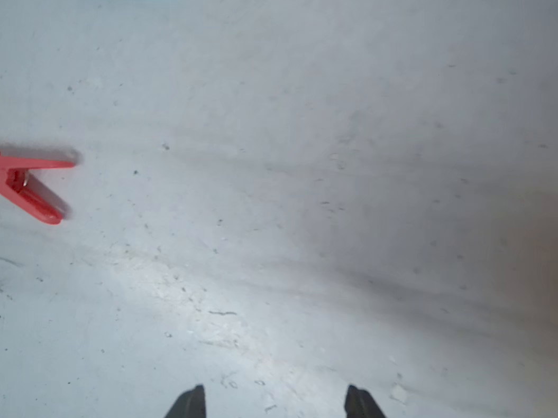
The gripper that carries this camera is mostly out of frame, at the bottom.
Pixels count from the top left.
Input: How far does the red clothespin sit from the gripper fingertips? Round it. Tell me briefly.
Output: The gap is 7 in.
